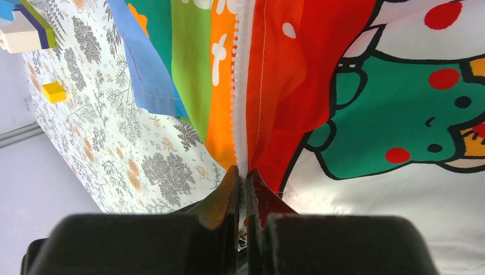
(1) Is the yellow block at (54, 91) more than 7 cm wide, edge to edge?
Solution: No
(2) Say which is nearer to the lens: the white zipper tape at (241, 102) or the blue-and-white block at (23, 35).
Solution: Going with the white zipper tape.
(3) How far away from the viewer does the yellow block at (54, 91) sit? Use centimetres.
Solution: Approximately 44.2 cm.
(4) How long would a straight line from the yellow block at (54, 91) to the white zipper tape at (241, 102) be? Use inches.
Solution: Straight line: 18.8 in.
